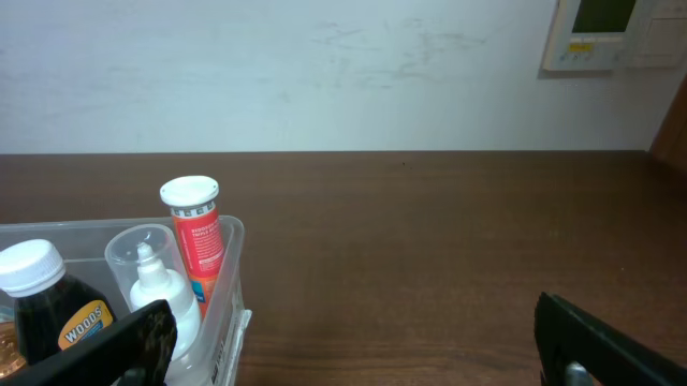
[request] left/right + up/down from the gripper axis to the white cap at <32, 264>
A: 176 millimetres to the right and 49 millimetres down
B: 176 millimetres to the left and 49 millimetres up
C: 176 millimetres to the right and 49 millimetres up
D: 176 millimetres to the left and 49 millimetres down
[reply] D: 176 millimetres to the left and 49 millimetres down
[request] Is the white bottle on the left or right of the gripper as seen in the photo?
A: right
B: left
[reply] B: left
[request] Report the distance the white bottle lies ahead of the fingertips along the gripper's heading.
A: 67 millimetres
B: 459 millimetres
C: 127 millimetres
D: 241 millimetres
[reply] A: 67 millimetres
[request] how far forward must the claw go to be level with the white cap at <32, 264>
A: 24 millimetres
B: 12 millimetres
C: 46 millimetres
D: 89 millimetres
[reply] D: 89 millimetres
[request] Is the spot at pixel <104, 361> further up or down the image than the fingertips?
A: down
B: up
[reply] A: down
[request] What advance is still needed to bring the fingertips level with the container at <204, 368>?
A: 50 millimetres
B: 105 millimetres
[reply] A: 50 millimetres
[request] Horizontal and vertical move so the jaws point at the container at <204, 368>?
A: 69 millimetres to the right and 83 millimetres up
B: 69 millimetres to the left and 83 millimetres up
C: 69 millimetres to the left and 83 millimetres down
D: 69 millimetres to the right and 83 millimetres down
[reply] C: 69 millimetres to the left and 83 millimetres down
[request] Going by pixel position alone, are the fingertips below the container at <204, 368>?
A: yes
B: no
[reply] B: no
